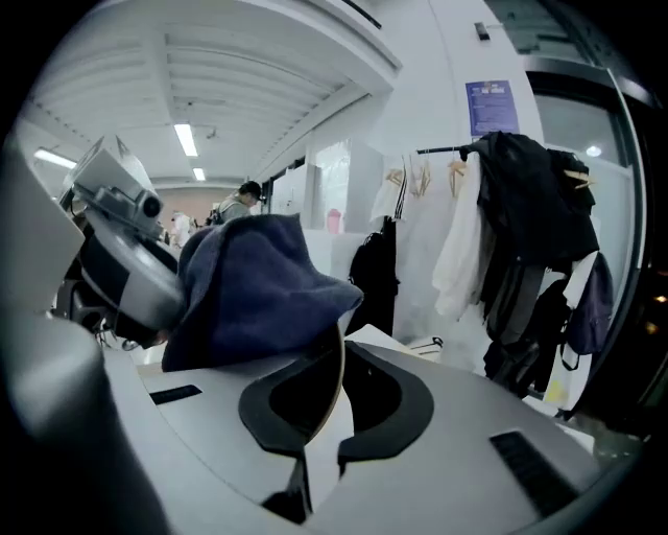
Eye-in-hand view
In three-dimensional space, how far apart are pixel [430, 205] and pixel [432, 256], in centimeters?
33
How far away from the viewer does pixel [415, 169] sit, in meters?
0.72
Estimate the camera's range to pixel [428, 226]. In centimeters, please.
94
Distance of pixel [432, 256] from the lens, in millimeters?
942
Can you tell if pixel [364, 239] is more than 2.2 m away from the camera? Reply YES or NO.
NO.
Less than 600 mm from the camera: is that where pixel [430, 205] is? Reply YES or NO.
NO.
